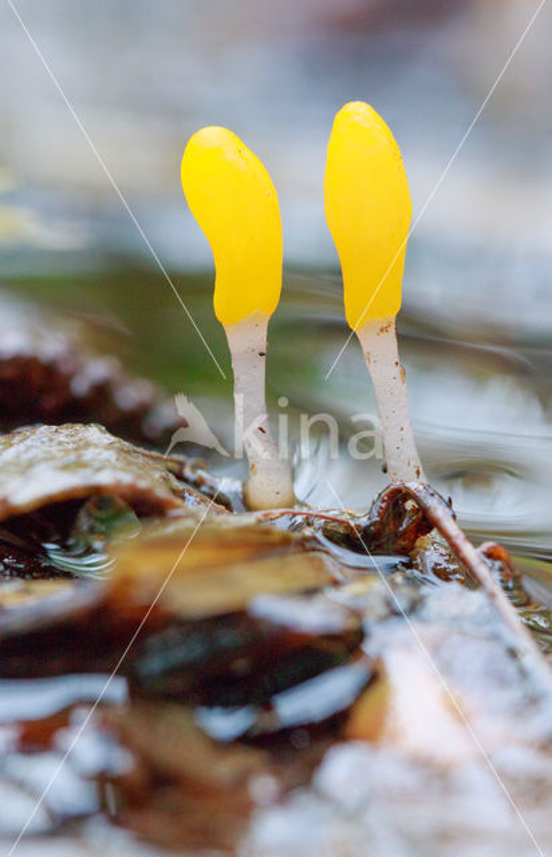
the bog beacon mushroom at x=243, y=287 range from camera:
9.1 centimetres
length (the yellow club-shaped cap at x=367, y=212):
1.6 centimetres
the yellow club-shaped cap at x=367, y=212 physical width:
0.6 centimetres
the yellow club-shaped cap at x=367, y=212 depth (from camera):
8.6 centimetres
